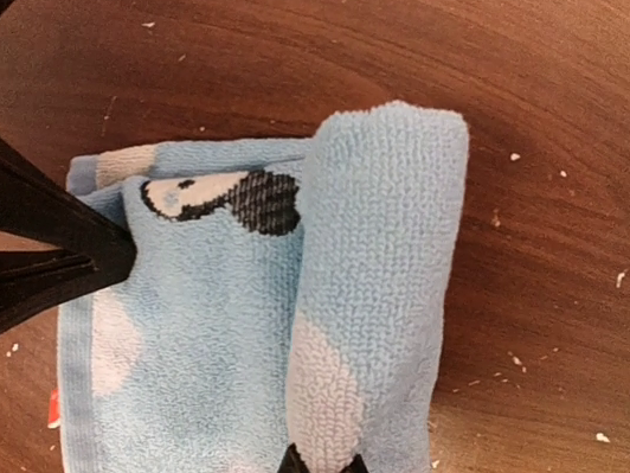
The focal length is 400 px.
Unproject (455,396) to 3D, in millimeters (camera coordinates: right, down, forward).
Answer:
(51, 58, 133)

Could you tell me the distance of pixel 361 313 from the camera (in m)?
0.08

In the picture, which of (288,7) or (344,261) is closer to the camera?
(344,261)

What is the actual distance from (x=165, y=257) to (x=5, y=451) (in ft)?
0.53

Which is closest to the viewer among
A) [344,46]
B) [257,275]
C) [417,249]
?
[417,249]

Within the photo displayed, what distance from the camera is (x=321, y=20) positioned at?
5.62 inches

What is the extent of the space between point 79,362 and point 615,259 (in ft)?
0.69

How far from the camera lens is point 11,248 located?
15.3cm

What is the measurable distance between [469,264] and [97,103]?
0.16 meters

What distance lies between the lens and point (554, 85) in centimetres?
13.4

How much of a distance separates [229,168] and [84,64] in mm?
95

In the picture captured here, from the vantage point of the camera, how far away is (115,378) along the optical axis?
128mm

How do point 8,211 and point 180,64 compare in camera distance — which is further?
point 180,64

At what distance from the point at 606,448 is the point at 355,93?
0.600ft

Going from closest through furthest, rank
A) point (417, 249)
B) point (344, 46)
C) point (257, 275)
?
point (417, 249)
point (257, 275)
point (344, 46)

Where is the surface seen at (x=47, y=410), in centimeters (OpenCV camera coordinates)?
(-12.6, 8.1, 14.7)

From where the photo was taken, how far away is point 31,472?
14.8 cm

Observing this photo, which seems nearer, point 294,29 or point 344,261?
point 344,261

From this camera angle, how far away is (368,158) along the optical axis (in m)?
0.08

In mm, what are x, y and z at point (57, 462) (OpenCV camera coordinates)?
(-127, 110, 146)

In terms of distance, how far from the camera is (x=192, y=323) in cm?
12.7

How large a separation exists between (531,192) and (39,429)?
0.24m

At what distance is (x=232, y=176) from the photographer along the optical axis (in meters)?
0.12
